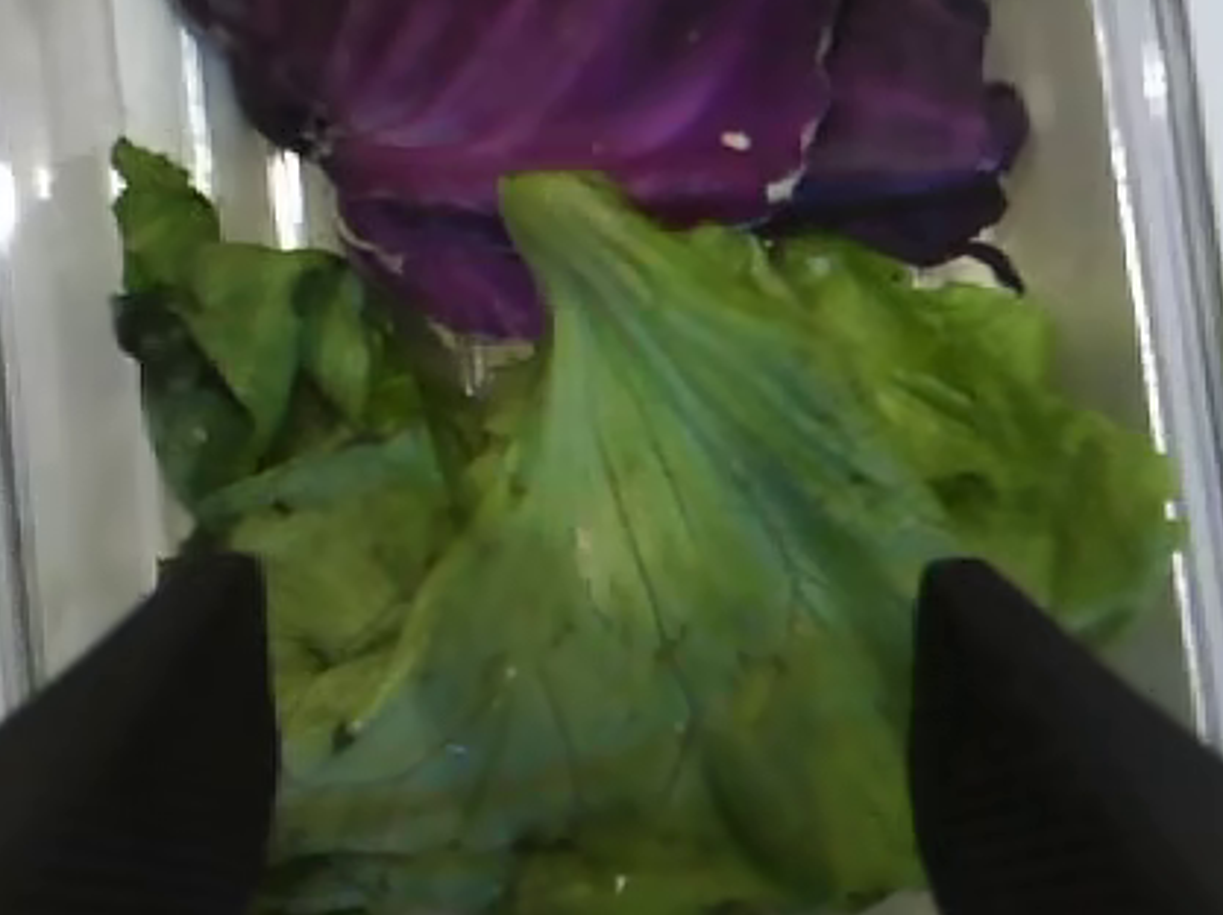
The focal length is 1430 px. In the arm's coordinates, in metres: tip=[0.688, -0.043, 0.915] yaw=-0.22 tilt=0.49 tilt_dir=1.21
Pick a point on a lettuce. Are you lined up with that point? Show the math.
Lettuce: at (673, 582)
Going straight down, the gripper lands at: (554, 593)
Gap right in the picture ≈ 0.014 m
Gap up in the picture ≈ 0.002 m
Picture right, in the arm's axes = (cos(yaw), sin(yaw)) = (cos(-0.22), sin(-0.22)) = (0.976, -0.218)
Picture up, in the arm's axes = (-sin(yaw), cos(yaw)) = (0.218, 0.976)
Move = gap right × picture right + gap up × picture up = 0.014 × (0.976, -0.218) + 0.002 × (0.218, 0.976) = (0.014, -0.001) m
Goal = tip + move = (0.688, -0.043) + (0.014, -0.001) = (0.702, -0.044) m
Length of the move = √(0.014² + (-0.001)²) = 0.014 m
Lined up (within 0.02 m)? 0.014 < 0.02, so yes
